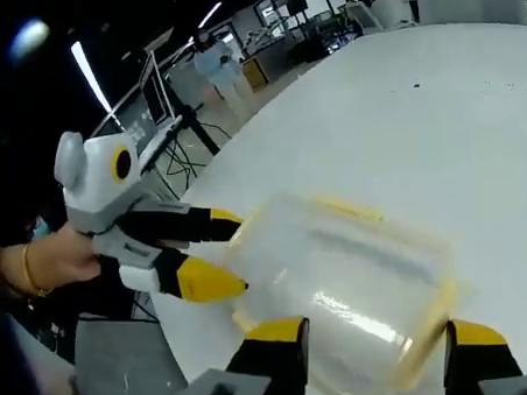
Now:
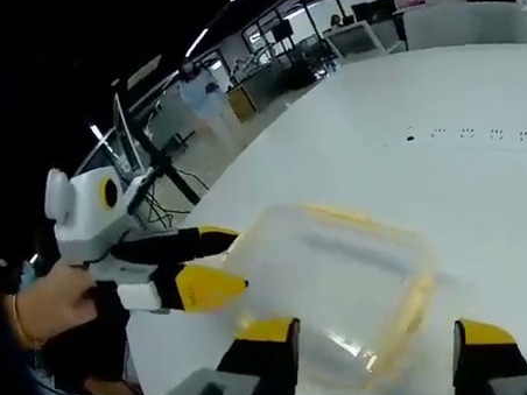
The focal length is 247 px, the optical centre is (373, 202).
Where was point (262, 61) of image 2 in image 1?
[275, 34]
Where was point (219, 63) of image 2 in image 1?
[231, 36]
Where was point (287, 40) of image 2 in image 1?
[301, 14]
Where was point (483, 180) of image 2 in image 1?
[470, 112]
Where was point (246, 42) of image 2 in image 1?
[259, 16]
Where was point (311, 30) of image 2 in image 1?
[326, 6]
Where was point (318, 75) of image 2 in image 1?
[331, 49]
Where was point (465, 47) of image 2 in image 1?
[471, 25]
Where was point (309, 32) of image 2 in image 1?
[323, 7]
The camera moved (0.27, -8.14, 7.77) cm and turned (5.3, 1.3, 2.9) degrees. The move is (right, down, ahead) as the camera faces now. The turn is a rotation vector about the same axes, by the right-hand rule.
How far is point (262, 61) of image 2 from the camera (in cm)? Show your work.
Same point in image 1: (275, 34)
Lens distortion: too large to triangulate
Depth ~ 385.8 cm
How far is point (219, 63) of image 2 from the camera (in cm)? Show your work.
Same point in image 1: (231, 36)
Lens distortion: too large to triangulate
Depth ~ 408.4 cm
